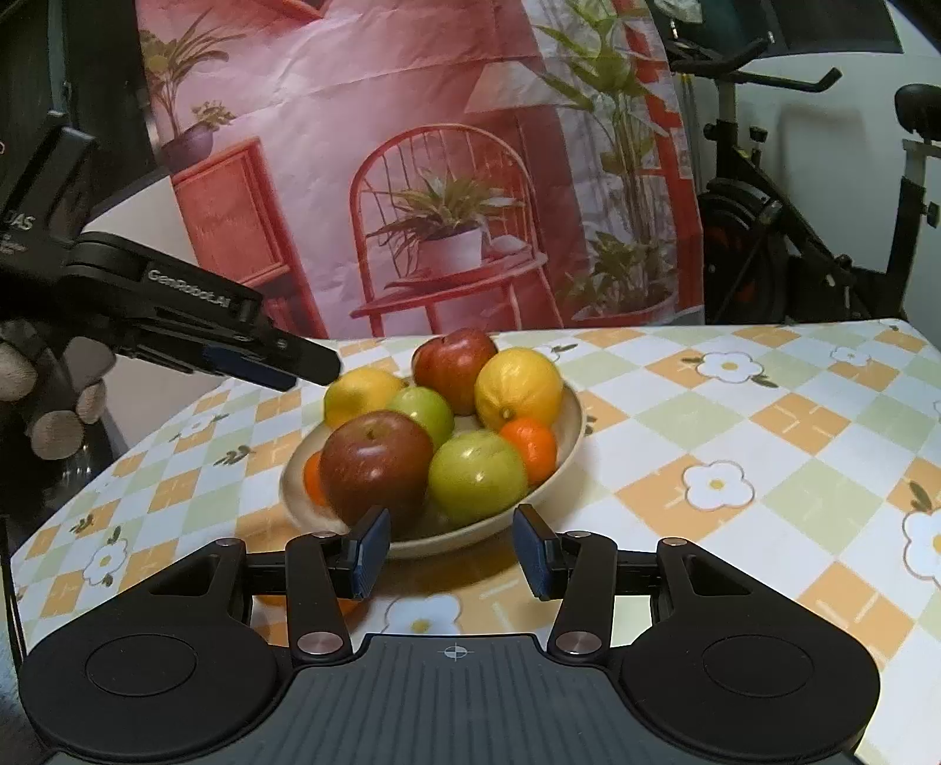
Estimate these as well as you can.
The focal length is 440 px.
**need width of the small round fruit @ [478, 474]**
4.4 centimetres

**Give the 3D distance separating the small round fruit @ [478, 474] and the small orange @ [527, 434].**
4.6 centimetres

**Tell me the distance from the camera to the small round fruit @ [478, 474].**
19.3 centimetres

